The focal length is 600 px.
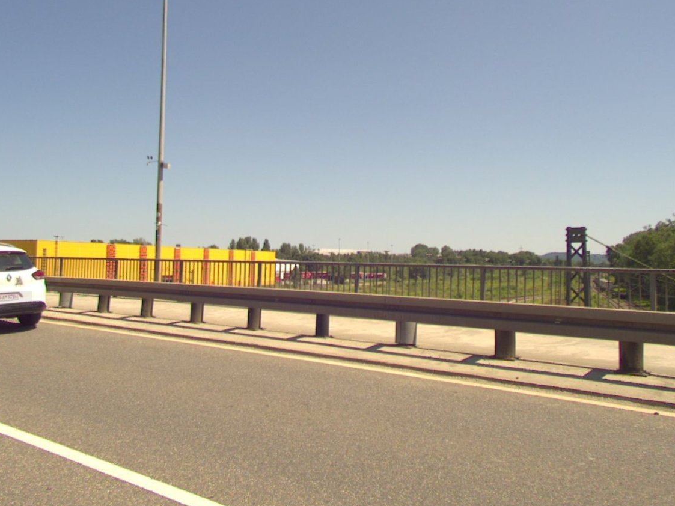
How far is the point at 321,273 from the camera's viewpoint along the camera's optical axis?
1188 cm

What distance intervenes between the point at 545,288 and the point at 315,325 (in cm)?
371

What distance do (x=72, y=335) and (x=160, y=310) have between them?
3127 mm

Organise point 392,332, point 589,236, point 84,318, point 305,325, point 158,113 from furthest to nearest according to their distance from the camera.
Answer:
1. point 158,113
2. point 589,236
3. point 84,318
4. point 305,325
5. point 392,332

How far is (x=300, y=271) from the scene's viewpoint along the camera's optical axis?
12256mm

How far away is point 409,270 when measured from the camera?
10.8 m

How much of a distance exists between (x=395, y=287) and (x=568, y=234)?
4.18 meters

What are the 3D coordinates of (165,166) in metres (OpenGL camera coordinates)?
(-4.41, 2.18, -15.10)

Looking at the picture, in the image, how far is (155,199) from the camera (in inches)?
595

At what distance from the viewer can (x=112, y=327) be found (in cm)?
999

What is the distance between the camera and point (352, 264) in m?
11.5

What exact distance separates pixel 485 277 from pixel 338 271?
2.92 metres

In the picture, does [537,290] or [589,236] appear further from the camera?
[589,236]

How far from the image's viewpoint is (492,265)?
10.1 m

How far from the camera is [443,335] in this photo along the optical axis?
355 inches

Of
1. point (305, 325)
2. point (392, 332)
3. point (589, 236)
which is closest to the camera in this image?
point (392, 332)

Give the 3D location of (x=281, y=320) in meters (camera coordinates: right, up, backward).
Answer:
(-1.01, -1.18, -10.79)

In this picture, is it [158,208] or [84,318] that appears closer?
[84,318]

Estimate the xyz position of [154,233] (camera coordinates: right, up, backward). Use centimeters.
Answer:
(-468, 49, -1510)

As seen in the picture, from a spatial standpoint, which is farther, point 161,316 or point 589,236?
point 589,236

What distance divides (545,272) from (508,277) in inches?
22.0

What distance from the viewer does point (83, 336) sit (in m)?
9.32

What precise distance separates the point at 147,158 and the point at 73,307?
4501 mm
